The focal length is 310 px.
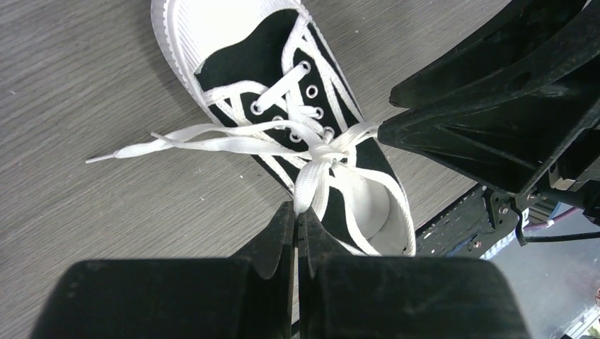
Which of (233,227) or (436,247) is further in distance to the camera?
(436,247)

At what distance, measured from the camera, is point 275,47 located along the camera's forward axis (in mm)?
185

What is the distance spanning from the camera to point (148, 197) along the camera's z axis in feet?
0.729

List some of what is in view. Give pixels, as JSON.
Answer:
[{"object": "white flat lace", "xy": [306, 185]}]

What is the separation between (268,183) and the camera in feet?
0.844

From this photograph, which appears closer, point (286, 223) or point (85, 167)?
point (286, 223)

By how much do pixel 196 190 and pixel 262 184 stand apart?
5.3 centimetres

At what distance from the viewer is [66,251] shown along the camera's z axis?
8.33 inches

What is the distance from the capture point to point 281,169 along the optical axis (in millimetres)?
194

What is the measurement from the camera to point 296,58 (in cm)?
18.9

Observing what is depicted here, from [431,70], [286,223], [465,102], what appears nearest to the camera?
[286,223]

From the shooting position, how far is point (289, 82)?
18.7cm

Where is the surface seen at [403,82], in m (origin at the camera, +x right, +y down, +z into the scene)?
(0.064, -0.054, 0.189)

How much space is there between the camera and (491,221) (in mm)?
397

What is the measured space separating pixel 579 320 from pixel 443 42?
2.393 feet

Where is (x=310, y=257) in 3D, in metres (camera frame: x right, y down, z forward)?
(0.003, 0.023, 0.080)

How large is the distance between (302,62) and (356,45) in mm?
82
